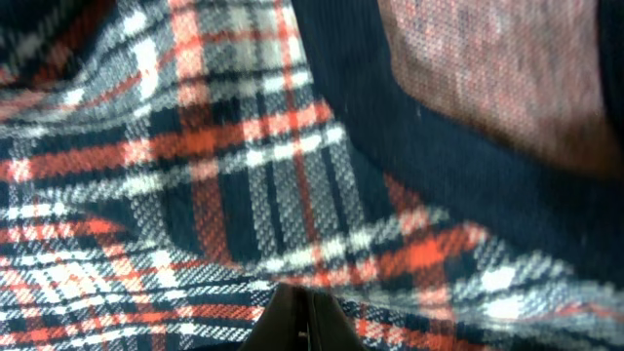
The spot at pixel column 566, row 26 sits 2.5in from the camera.
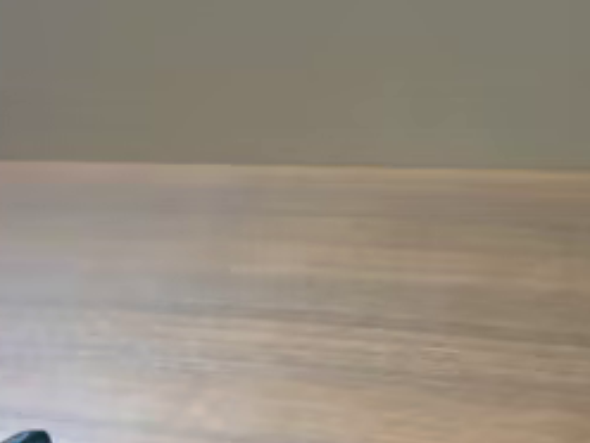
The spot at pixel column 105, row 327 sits 20.2in from the camera.
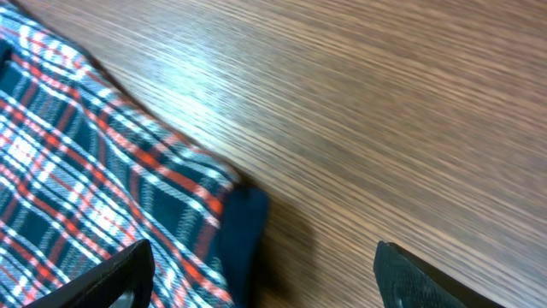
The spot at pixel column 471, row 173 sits 4.9in from the camera.
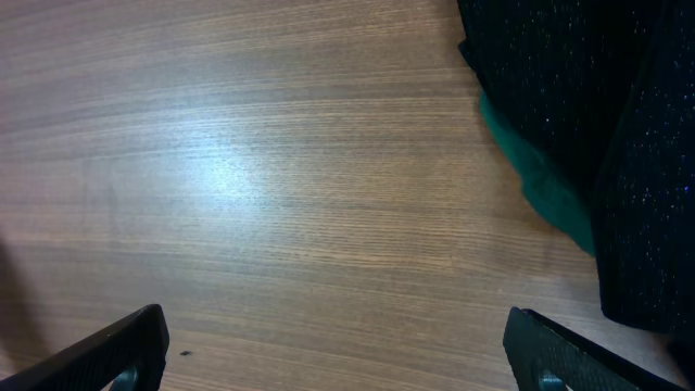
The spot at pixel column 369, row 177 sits 12.4in from the camera.
